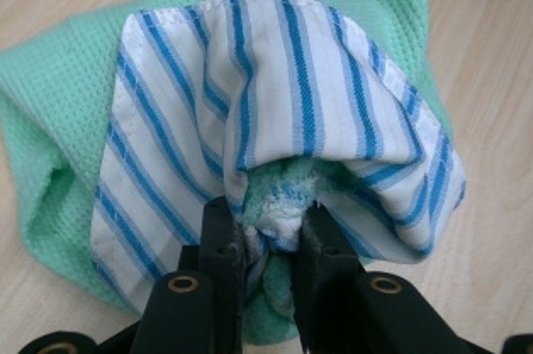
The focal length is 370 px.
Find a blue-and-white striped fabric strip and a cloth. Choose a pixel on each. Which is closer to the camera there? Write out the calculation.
Blue-and-white striped fabric strip: at (257, 80), depth ≈ 8.5 cm
Cloth: at (50, 77), depth ≈ 11.5 cm
Comparison: 8.5 < 11.5
Closer to the camera: blue-and-white striped fabric strip
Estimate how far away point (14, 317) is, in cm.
11.9
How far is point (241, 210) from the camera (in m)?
0.094
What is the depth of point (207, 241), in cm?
8.1
